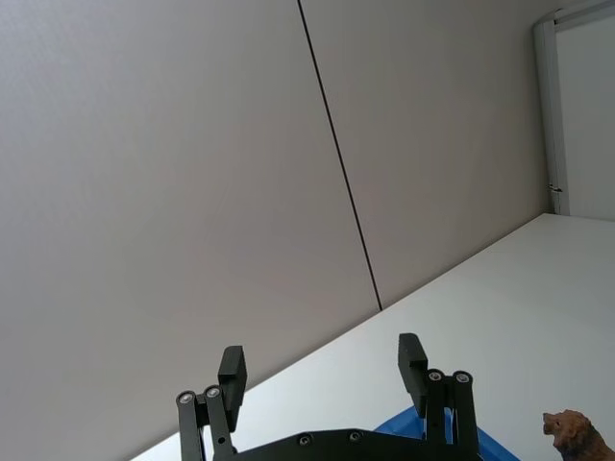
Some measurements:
Range to the surface at x=119, y=113 in centimeters?

Somewhere near 40.4 centimeters.

What's the as-the-crow-flies distance from the surface at x=259, y=147 to the surface at x=119, y=362 in centimeters?

~30.7 centimeters

Quick one: depth of the surface at x=119, y=362 in centimeters?

I'd estimate 43.8 centimeters.

Which of the surface at x=562, y=160 or the surface at x=259, y=147 is the shorter distance from the camera?

The surface at x=259, y=147 is nearer.

Is the surface at x=589, y=185 less than 40 centimeters out from the lens? (yes/no)

No

Estimate the camera's range to the surface at x=448, y=340. I need it in centimeters.

Maybe 50.0 centimeters.

camera to the surface at x=599, y=279 distance pls
I need it in centimeters.

That's 52.5 centimeters.

